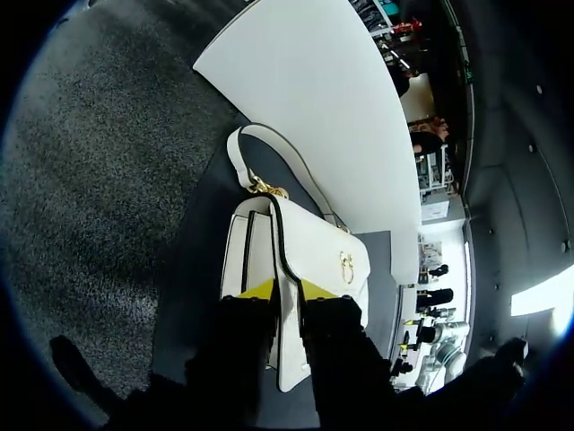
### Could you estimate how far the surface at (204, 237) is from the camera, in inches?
5.2 in

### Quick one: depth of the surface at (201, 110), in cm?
13.9 cm

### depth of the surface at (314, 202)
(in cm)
26.8 cm

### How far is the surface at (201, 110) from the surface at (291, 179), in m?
0.134 m

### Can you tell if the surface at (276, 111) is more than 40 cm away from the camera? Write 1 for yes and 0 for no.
0

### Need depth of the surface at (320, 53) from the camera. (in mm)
106 mm

